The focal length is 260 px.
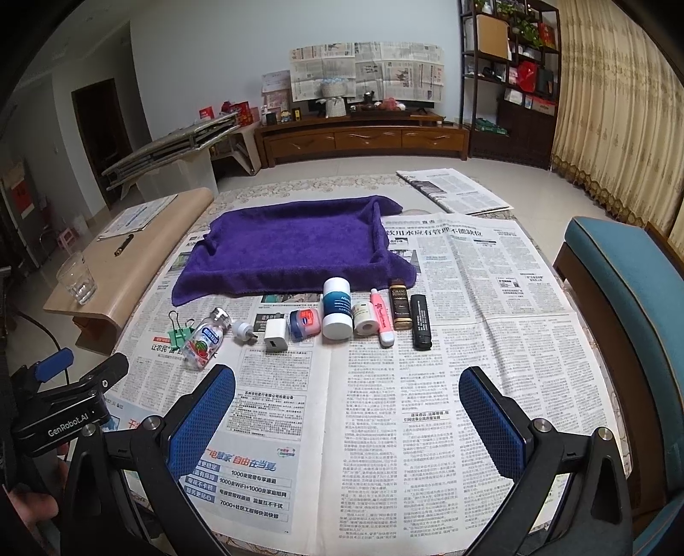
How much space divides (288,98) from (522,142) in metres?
2.293

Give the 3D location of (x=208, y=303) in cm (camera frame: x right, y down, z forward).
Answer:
(-22.0, 1.7, 37.8)

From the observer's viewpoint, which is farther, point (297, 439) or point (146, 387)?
point (146, 387)

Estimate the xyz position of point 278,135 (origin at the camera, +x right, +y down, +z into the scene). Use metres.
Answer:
(-0.581, -1.331, 1.896)

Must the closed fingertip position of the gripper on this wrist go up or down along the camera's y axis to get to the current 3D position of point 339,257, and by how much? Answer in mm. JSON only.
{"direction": "up", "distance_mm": 92}

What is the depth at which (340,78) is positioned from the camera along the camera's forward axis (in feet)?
5.356

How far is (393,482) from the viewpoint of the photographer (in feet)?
0.646

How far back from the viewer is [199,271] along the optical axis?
37.7 centimetres

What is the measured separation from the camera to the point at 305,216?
1.697 ft

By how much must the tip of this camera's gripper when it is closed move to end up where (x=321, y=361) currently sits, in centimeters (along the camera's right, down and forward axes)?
(-3.1, 4.3, 17.0)

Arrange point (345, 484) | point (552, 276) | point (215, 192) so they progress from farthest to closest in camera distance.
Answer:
point (215, 192)
point (552, 276)
point (345, 484)

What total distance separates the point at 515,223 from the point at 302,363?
0.513 m

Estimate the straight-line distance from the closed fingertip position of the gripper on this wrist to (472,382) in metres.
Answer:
0.061

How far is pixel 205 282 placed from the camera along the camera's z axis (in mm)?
380

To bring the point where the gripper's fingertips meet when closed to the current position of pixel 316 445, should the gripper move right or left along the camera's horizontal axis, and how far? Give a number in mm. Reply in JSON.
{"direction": "left", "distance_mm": 31}

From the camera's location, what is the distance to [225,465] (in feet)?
0.691

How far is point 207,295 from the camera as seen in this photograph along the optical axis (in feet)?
1.281

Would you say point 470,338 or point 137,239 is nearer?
point 470,338

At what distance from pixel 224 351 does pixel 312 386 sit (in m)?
0.132

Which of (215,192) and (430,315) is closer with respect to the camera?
(430,315)

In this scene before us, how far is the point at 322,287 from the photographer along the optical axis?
37.1 centimetres

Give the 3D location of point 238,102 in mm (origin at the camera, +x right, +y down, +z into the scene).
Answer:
(-1064, -1866, 1930)

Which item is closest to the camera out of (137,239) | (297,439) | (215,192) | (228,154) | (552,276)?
(297,439)

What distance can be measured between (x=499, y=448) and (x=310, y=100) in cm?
245.7

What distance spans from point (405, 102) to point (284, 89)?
3.704 ft

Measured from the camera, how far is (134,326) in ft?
1.158

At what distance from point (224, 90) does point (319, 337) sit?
2802 mm
